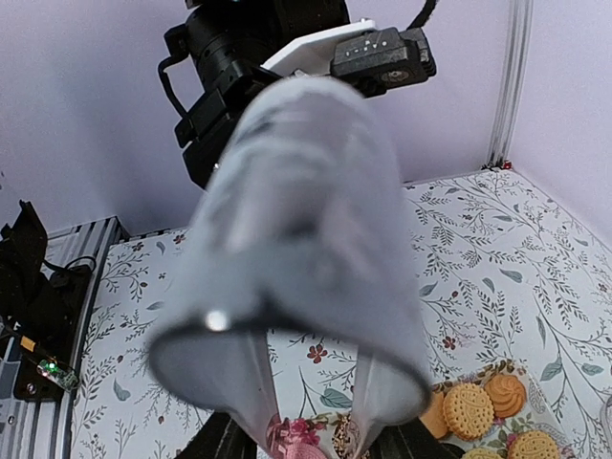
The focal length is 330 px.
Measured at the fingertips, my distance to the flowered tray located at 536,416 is 9.7 inches.
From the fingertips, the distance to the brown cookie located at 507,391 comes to 8.7 inches.
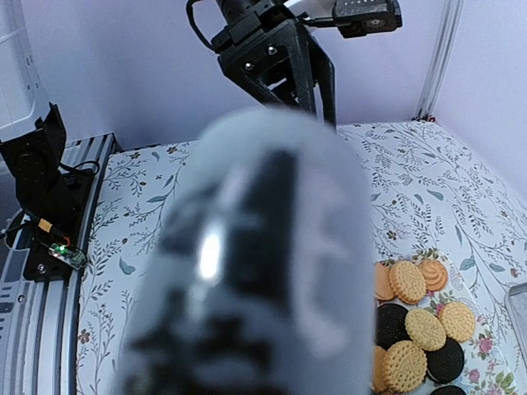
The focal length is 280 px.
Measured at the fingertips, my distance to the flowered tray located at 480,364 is 10.6 inches.
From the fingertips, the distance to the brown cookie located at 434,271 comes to 9.9 inches.
